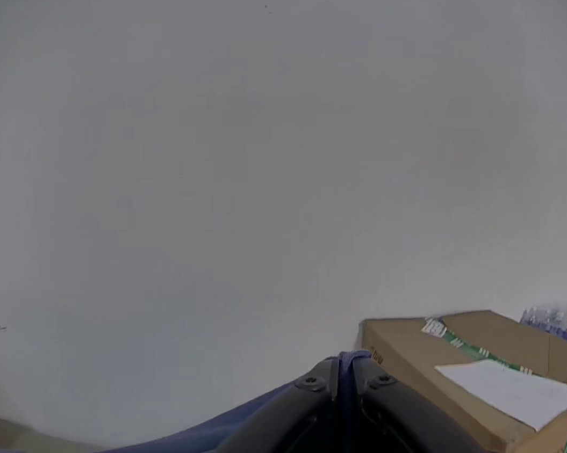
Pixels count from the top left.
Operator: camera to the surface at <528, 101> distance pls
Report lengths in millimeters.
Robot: about 837 mm
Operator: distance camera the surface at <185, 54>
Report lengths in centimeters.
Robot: about 77.4 cm
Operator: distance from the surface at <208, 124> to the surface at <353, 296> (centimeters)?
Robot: about 64.8 cm
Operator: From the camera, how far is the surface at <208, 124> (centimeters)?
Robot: about 80.1 cm
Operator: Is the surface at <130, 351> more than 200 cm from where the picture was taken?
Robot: no
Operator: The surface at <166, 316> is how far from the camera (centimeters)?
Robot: about 81.6 cm
